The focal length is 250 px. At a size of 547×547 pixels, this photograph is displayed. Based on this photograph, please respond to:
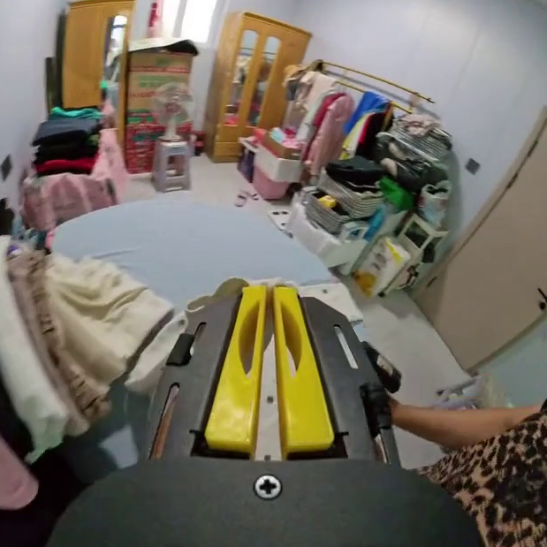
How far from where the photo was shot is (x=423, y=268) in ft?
7.124

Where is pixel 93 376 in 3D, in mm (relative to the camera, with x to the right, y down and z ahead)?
(-382, 211, 415)

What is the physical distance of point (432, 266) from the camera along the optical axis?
85.97 inches

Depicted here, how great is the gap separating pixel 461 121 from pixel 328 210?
1516 mm

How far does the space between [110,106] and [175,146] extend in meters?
1.229

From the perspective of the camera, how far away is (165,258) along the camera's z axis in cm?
82.2

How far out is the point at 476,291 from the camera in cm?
181.9

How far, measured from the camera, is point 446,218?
1982mm

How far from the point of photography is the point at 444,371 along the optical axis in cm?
190.5

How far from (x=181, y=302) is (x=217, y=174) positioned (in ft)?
8.603

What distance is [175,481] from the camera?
0.041m

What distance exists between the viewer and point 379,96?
178.1 centimetres

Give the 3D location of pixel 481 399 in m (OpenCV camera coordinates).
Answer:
(1.361, 0.780, 1.151)

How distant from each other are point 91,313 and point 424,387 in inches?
89.50

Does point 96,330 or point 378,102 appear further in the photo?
point 378,102

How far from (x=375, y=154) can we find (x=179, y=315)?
198.1cm

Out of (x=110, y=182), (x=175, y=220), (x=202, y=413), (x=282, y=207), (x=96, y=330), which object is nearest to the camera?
(x=202, y=413)

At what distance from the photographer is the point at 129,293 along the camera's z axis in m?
0.616

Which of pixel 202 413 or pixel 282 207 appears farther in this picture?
pixel 282 207

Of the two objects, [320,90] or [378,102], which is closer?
[378,102]

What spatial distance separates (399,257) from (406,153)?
83.9 centimetres

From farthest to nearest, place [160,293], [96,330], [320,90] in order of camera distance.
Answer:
[320,90] → [160,293] → [96,330]

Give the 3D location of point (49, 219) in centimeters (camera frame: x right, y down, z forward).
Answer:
(-123.5, -33.0, 103.8)
